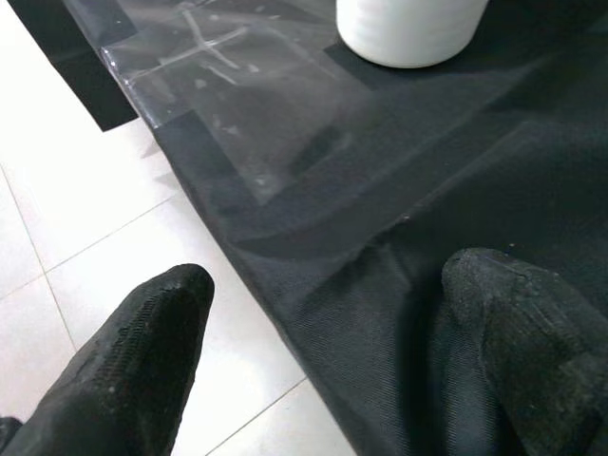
Checking: how far is pixel (501,112) from my camera right now (millimetres)? 135 millimeters
Which is the more faraway one, pixel (283,256) or pixel (470,63)? pixel (470,63)
Straight-line distance, pixel (470,63) to pixel (469,378) (millimetres)? 117 millimeters
Estimate the camera's range to pixel (469,378). Report lengths in millimetres. 86 millimeters
Report the depth value at pixel (332,42). Report lengths in millimetres. 162 millimeters
